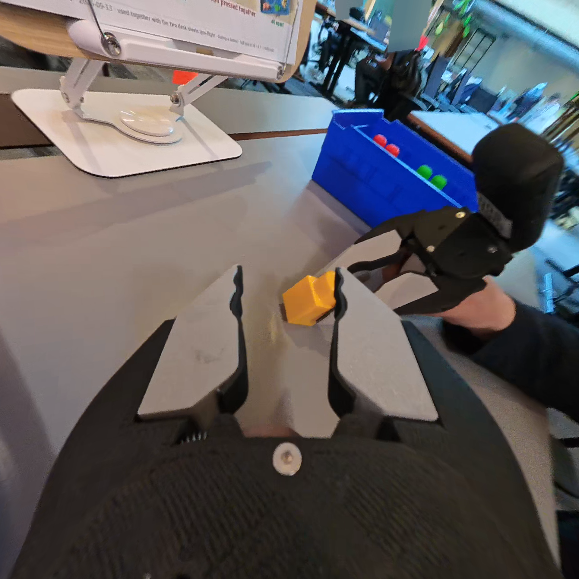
Q: distance from camera to the spot at (458, 121) (cm)?
A: 201.9 centimetres
Q: What depth does the camera see the spot at (380, 190) at (cm)?
A: 36.3 centimetres
Q: I want to know how far the spot at (463, 200) is from the camera. Report lengths in cm.
A: 46.6 centimetres
Q: depth of the spot at (493, 347)
Report lengths in cm.
A: 26.8 centimetres
Q: From where this photo was taken, how far away is the spot at (577, 86) (cm)?
A: 431.2 centimetres
